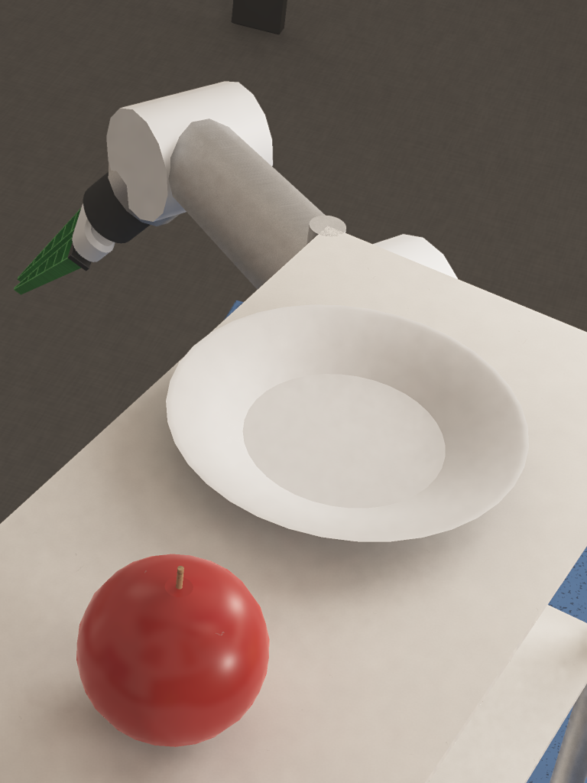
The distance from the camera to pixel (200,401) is eighty-five centimetres.
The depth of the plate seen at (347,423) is eighty-seven centimetres.
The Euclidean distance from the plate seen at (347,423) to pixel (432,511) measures eight centimetres.
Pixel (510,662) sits one hundred three centimetres from the camera.
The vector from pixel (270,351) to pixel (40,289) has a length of two hundred fifty centimetres.
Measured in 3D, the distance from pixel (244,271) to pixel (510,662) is forty-eight centimetres.
